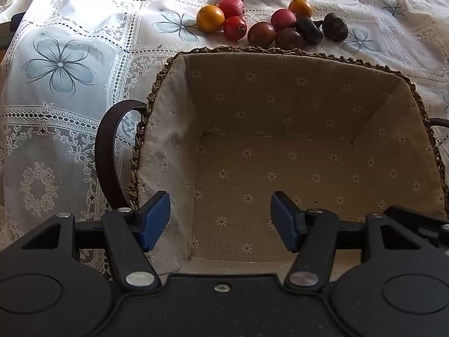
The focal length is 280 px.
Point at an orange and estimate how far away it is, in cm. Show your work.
Location: (211, 18)
Edges: (197, 12), (222, 25)
Size in pixels = √((222 - 197)² + (25 - 12)²) = 28 px
Actual size ≈ 3.7 cm
Depth = focal length × actual size / size in pixels = 280 × 3.7 / 28 = 37.0 cm
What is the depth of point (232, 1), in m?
0.360
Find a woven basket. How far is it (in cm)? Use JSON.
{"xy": [235, 125], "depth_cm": 27.4}
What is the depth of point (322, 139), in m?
0.285
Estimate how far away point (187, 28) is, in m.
0.349
